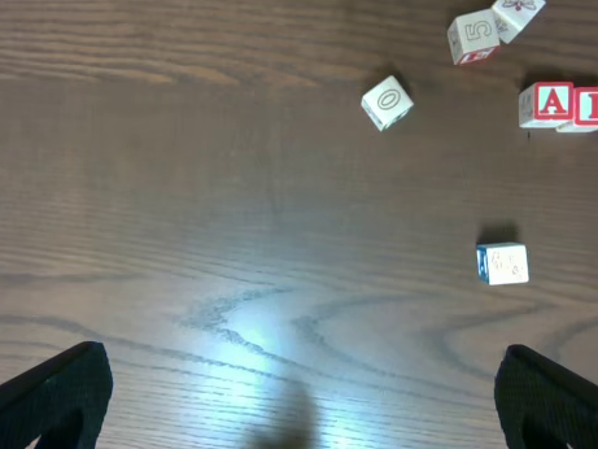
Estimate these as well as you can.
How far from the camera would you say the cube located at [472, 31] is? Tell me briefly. Looks like 33.3 cm.
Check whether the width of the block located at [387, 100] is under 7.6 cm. yes
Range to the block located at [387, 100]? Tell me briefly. 34.1 cm or so.
